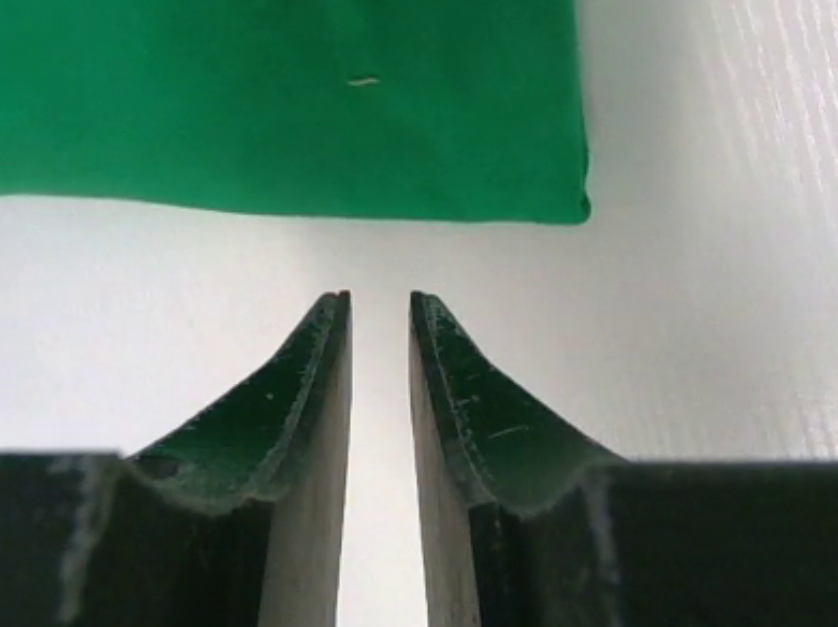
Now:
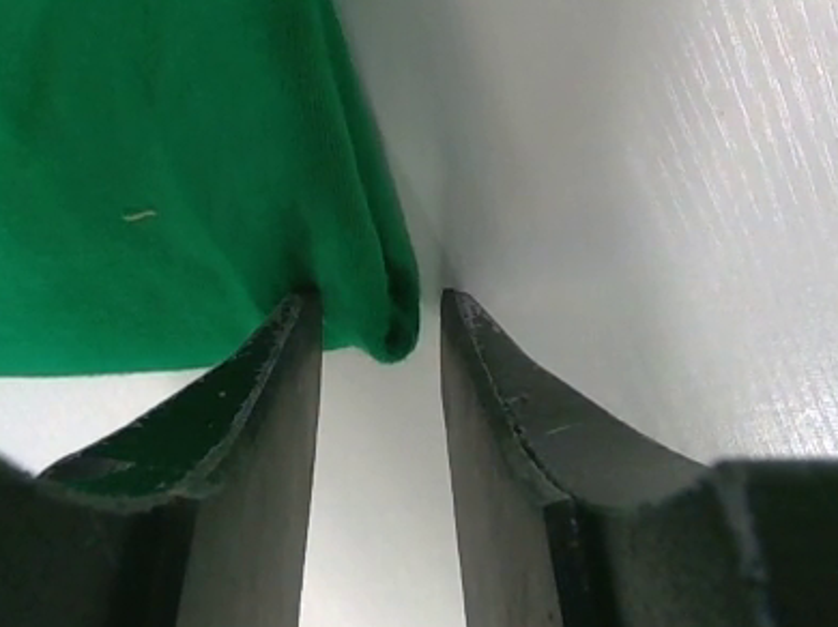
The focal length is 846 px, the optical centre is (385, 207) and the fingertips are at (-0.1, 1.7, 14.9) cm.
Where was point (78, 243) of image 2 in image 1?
[303, 99]
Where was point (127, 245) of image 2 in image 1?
[346, 106]
